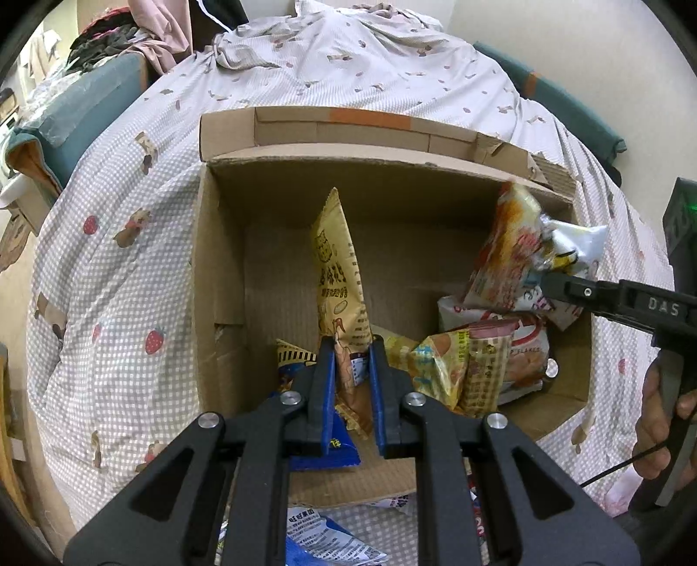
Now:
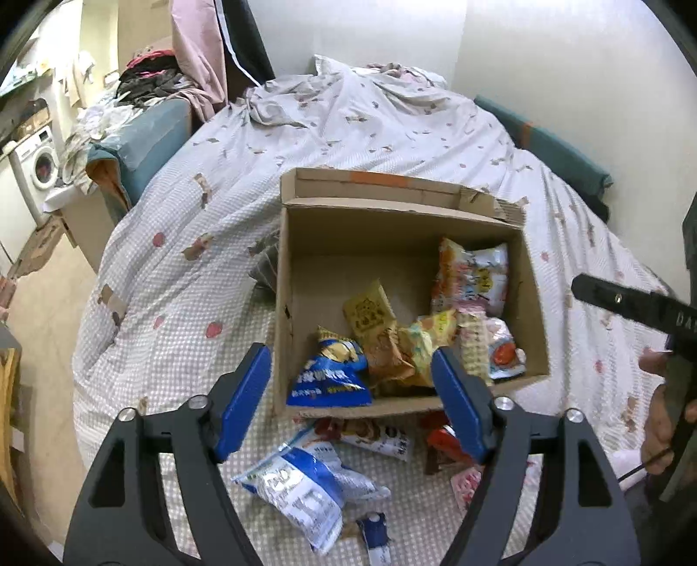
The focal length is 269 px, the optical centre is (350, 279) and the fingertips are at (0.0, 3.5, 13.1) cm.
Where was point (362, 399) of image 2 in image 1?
[345, 458]
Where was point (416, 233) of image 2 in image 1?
[432, 195]
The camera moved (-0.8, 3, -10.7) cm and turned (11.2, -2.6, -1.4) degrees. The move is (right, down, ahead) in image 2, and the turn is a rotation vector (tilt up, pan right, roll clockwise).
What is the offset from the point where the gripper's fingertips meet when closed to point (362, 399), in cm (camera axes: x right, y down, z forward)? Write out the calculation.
Match in image 1: (345, 458)
Lens distortion: too large to triangulate
Depth by eye ≈ 21.5 cm
Right of the camera ≈ 1.0 cm
Down from the camera ≈ 10.4 cm
From the fingertips = (right, down, depth) − fingertips = (1.0, 10.4, 21.5) − (0.0, 3.5, 13.1) = (1.0, 6.9, 8.4) cm
Between the fingers? no
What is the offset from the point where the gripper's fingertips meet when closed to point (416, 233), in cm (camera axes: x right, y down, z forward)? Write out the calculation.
Match in image 1: (432, 195)
Lens distortion: small
With the camera's turn undone = (432, 195) rotated by (-11.2, 2.6, 1.4) degrees = (443, 251)
Parallax in x = 443 − 416 = 27 px
Pixels from centre = 443 − 350 = 93 px
Depth = (focal length × move right − pixels from centre × move ahead) / parallax = (269 × (-0.8) − 93 × (-10.7)) / 27 = (-215.2 − (-995.1)) / 27 = 779.9 / 27 = 28.9 cm
Right of the camera ≈ 7.3 cm
Down from the camera ≈ -5.1 cm
From the fingertips = (right, down, depth) − fingertips = (7.3, -5.1, 28.9) − (0.0, 3.5, 13.1) = (7.3, -8.6, 15.8) cm
Between the fingers? no
